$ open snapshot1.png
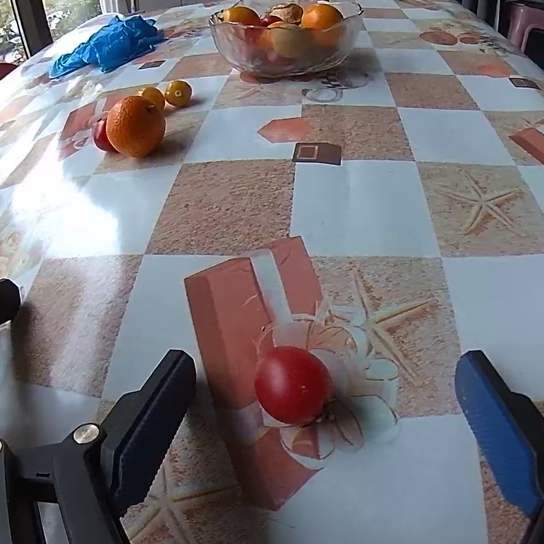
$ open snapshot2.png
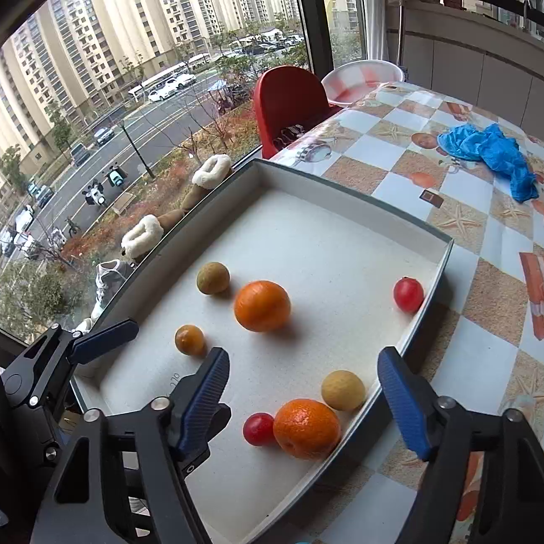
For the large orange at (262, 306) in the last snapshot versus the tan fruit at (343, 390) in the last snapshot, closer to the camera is the tan fruit.
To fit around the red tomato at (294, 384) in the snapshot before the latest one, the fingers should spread two centimetres.
